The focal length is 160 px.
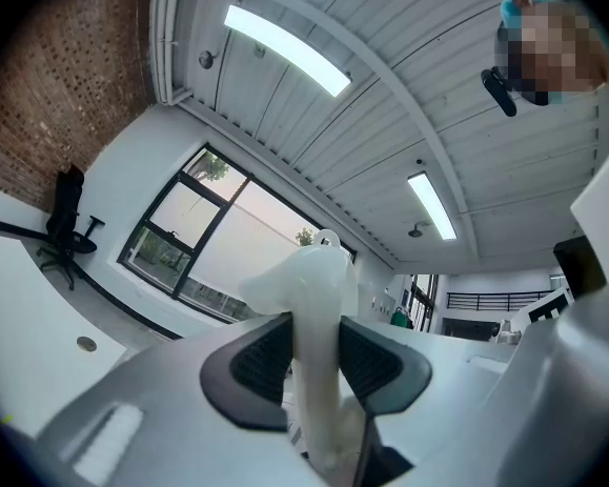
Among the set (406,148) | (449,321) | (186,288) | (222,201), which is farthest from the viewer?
(449,321)

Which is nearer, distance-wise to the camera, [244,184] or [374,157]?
[374,157]

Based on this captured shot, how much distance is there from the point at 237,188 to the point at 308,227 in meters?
1.360

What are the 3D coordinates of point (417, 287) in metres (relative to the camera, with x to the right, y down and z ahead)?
(3.914, 1.583, 4.721)

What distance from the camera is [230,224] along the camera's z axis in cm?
215.3

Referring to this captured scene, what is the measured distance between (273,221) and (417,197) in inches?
83.76

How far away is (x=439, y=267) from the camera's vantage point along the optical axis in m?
2.710

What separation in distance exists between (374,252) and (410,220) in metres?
1.206

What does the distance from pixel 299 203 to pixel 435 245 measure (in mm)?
2621

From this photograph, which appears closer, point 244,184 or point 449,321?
point 244,184

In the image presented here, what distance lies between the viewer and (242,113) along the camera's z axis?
1657 millimetres

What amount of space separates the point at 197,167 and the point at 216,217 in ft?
2.707

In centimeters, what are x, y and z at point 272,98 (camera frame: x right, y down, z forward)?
(-36.8, -161.5, 136.2)

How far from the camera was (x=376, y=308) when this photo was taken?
2.455 m

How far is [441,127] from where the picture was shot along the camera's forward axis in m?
0.938

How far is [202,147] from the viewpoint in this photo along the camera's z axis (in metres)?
1.954

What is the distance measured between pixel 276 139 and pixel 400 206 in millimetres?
2014

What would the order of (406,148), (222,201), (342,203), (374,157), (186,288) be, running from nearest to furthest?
(406,148) → (374,157) → (186,288) → (222,201) → (342,203)

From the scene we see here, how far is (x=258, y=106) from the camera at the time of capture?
1.512 m

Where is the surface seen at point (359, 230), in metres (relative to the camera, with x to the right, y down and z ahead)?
(1.045, -0.240, 2.911)

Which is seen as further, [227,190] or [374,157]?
[227,190]

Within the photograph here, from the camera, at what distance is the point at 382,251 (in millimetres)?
3272

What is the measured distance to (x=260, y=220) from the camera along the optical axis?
2.392 metres
